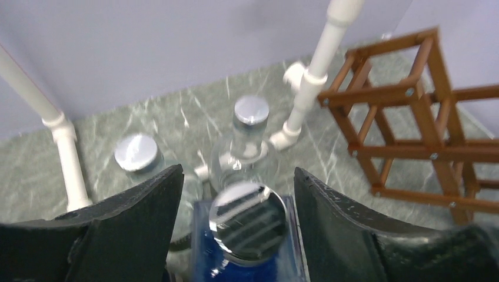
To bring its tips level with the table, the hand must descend 28.2 cm.
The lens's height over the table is 41.8 cm.
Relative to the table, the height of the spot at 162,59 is 8.3 cm.
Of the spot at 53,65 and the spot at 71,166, the spot at 53,65 is higher.
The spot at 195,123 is 0.0 cm above the table.
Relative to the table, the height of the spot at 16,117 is 3.6 cm.
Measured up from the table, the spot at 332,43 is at 23.3 cm.
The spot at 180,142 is 0.0 cm above the table.
